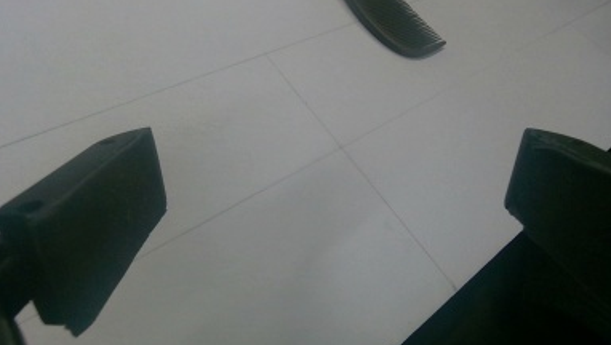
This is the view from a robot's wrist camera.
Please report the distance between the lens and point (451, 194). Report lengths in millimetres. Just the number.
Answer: 223
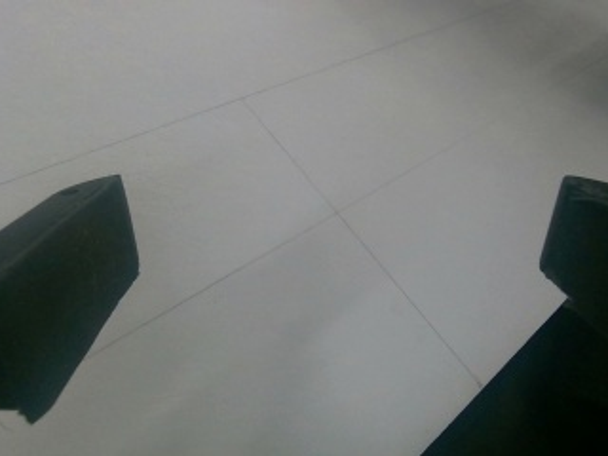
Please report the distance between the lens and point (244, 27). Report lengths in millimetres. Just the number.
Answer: 280
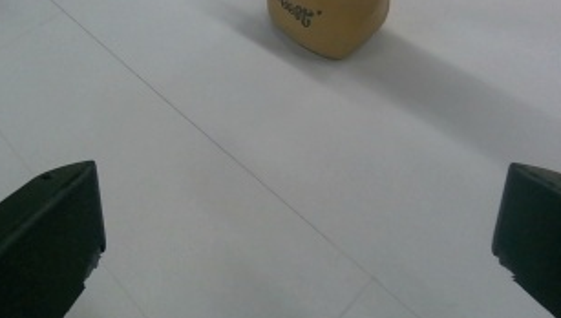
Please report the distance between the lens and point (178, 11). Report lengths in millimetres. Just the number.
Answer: 307
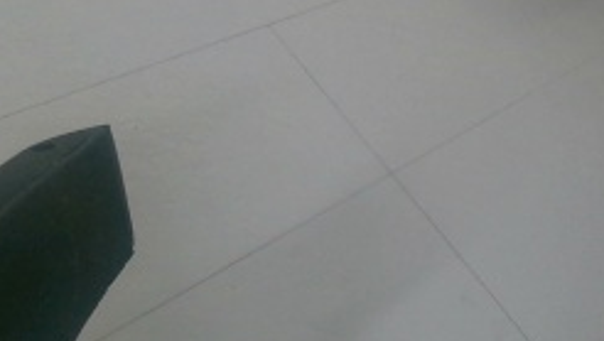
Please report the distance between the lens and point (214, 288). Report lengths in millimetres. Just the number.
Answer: 182
